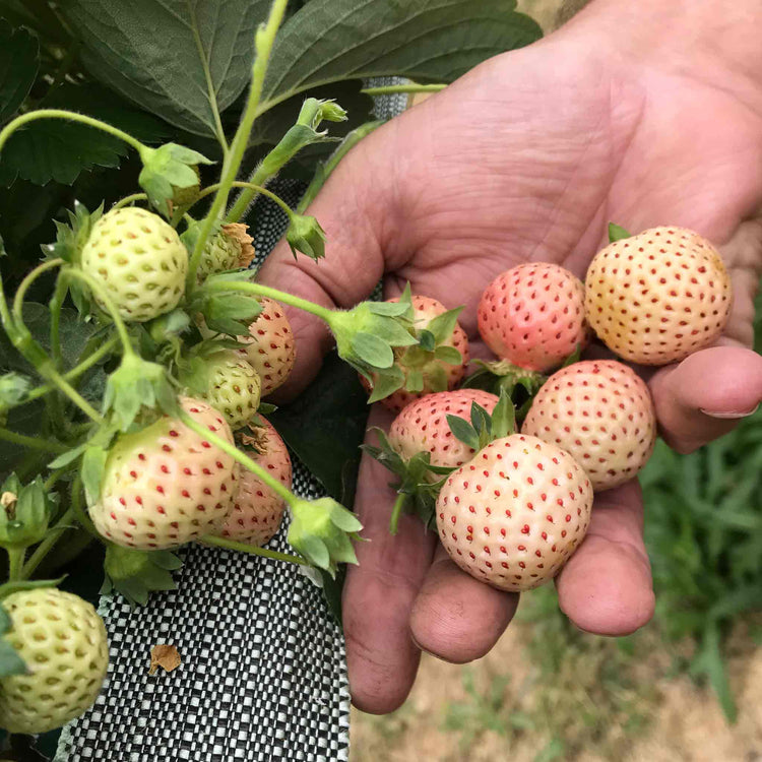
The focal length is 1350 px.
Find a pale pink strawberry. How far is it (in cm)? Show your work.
Position in the image: (515, 511)
Edges: (458, 564), (572, 458)
Span in pixels = sqrt((572 - 458)**2 + (564 - 458)**2) = 156 px
Actual span ~ 3.5 cm
Distance from the camera = focal length * actual span / span in pixels = 1350 * 3.5 / 156 = 30.3 cm
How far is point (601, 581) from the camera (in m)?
0.31
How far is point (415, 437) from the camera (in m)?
0.33
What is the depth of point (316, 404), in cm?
35.6
